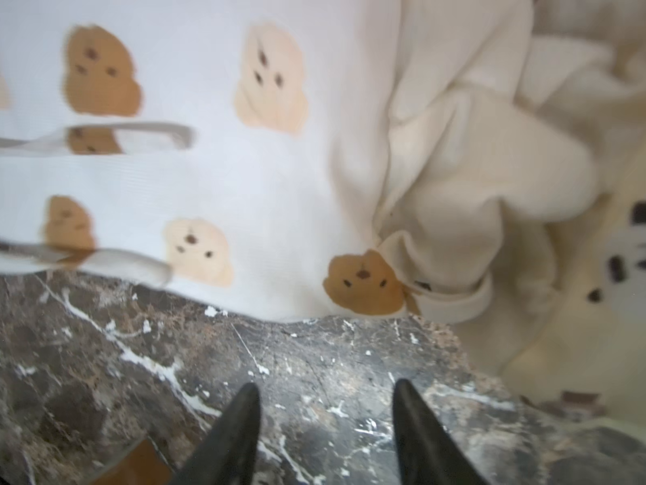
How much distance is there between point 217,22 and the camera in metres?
0.104

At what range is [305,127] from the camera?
0.103 metres

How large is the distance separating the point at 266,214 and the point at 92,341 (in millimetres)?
234

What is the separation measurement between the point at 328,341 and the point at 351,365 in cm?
2.0

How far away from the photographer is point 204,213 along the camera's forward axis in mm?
127

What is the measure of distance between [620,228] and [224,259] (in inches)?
5.69

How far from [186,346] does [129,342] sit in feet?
0.189

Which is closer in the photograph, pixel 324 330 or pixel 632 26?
pixel 632 26

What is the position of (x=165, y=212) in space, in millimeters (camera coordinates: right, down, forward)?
(-77, -13, 132)

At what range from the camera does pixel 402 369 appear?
16.6 cm

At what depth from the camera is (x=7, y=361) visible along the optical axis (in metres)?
0.270

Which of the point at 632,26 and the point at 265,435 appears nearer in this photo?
the point at 632,26

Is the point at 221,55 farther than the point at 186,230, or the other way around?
the point at 186,230

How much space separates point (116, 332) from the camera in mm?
230

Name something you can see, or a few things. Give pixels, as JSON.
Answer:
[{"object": "tie string", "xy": [128, 134]}]

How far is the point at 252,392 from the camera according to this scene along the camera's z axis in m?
0.084

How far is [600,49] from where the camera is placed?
0.088 meters

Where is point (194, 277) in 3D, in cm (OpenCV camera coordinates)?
(-6.6, 1.7, 14.0)
